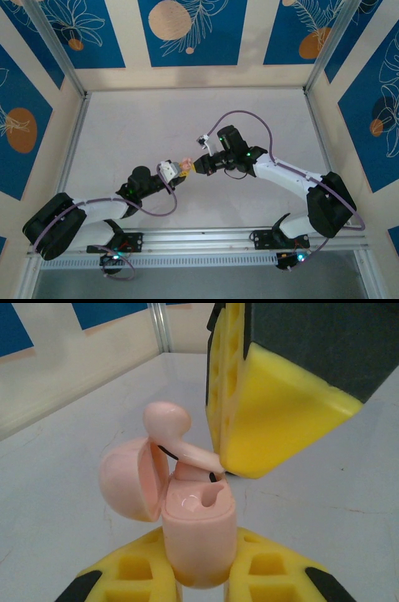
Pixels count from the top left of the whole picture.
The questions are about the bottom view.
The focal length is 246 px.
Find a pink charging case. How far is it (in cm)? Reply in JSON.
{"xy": [198, 535], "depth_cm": 5.9}
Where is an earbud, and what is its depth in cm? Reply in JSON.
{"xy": [170, 426], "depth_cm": 7.3}
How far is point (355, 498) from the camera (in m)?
0.25
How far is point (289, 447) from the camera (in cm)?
7.3
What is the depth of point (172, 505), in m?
0.07
